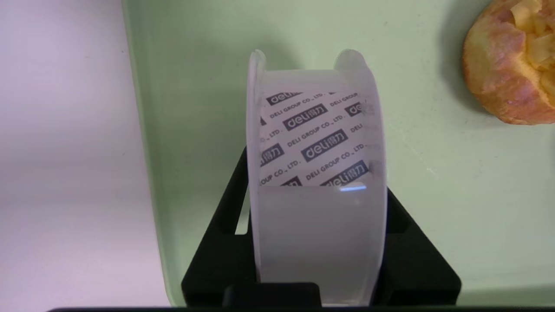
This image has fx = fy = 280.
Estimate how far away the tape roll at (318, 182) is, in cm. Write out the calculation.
Real span ≈ 3.7 cm
Edge pixels: (248, 180), (386, 176)
Apparent span = √((386 - 248)² + (180 - 176)²) = 138 px
Distance from the camera = focal length · real span / apparent span = 280 · 3.7 / 138 = 7.5 cm
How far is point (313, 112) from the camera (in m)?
0.08
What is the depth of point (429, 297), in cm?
6.8
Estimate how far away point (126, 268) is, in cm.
18.6
